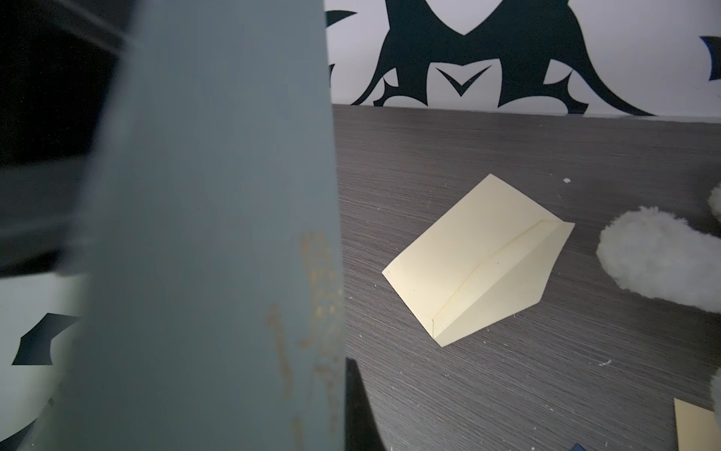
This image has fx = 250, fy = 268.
Q1. Say how far point (547,189) is from point (567,65). I need it in centimeters. Tell me briefly.
A1. roughly 16.5 centimetres

Q2. Need the closer of point (529,326) and point (547,189) to the camera. Tell me briefly.
A2. Looks like point (529,326).

Q3. the depth at point (497,367) in centimeters? Tell me briefly.
A3. Somewhere near 28.8 centimetres.

Q4. Depth of point (549,228) from the viewer in centimeters? Tell me briefly.
A4. Maybe 32.3 centimetres.

Q5. Tell me if point (395,250) is beyond 90 centimetres from the camera. Return a boolean.
A5. false

Q6. Given point (369,40) and point (567,65), return the one closer to the camera. Tell me briefly.
A6. Point (567,65).

Q7. How far off is point (395,250) from point (529,326) in centimeters? Tell me briefly.
A7. It's about 18.5 centimetres.

